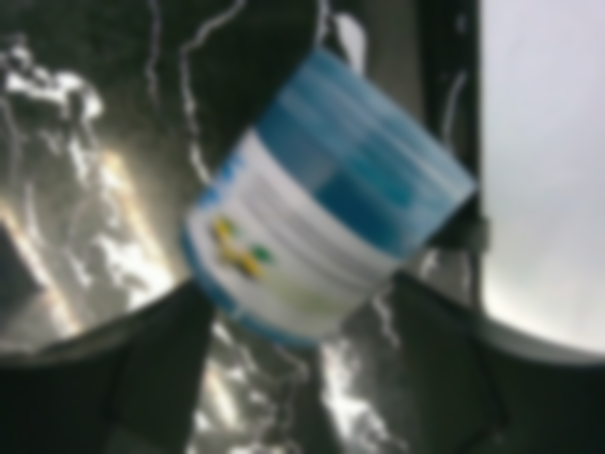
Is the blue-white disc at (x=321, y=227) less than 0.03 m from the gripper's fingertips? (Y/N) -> N.
